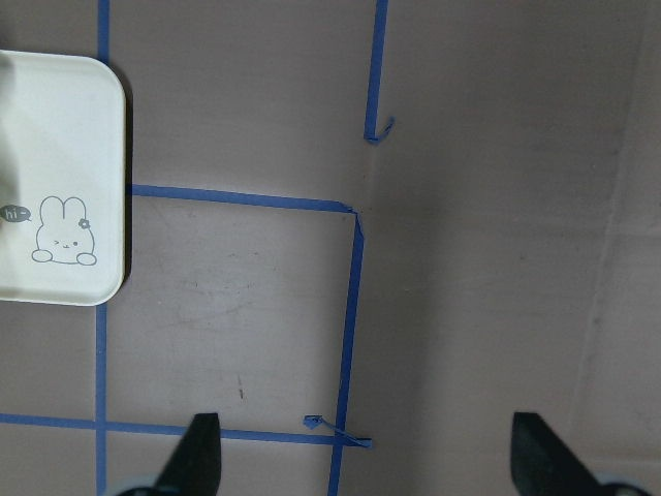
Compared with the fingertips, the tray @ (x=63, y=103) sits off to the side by 10 in to the left.
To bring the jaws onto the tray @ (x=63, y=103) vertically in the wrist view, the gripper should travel 6 in up.
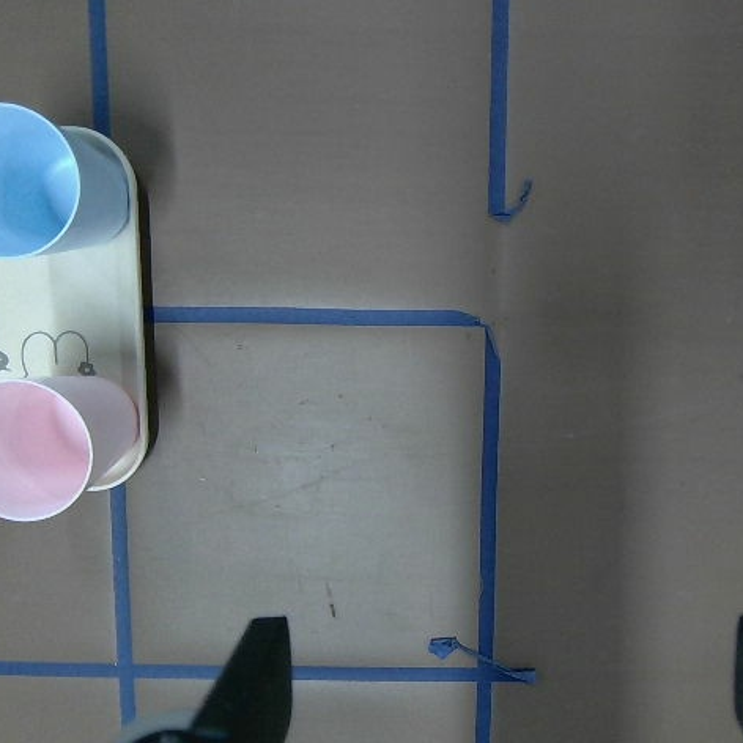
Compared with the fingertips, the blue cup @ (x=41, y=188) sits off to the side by 11 in to the left.
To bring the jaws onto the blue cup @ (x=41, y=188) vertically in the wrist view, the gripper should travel 5 in up.
